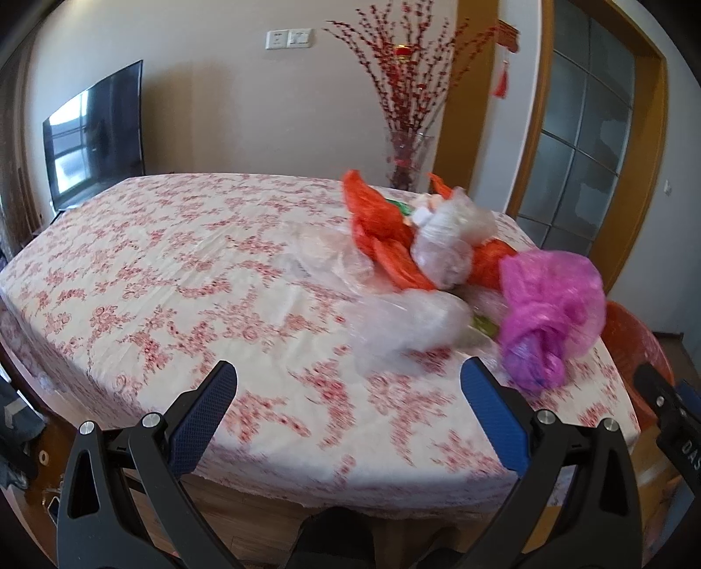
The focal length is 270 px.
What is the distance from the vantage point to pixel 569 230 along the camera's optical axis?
1.263 m

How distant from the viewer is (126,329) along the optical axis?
0.644 feet

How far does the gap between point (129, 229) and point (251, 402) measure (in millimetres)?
407

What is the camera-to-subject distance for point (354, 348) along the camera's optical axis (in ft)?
0.741

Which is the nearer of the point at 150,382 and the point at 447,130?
the point at 150,382

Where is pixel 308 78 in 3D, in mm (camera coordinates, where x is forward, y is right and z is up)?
(774, -150, 760)

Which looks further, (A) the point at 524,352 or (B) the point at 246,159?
(B) the point at 246,159

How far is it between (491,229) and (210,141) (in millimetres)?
1148

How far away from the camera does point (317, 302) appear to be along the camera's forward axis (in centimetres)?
26.7

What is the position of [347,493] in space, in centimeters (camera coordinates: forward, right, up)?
(14.8, -0.1, -14.6)

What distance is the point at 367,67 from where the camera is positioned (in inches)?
20.76

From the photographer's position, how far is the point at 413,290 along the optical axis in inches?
8.58

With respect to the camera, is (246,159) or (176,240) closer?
(176,240)

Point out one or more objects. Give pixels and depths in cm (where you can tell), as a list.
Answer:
- flowered tablecloth (175, 280): 26.4 cm
- pink bag (547, 310): 17.9 cm
- white bag (451, 240): 24.6 cm
- TV (94, 131)

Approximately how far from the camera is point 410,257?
0.298 metres

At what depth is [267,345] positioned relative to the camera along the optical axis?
215 mm

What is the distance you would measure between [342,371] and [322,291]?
3.94 inches

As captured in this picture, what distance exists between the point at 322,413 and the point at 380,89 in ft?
2.359
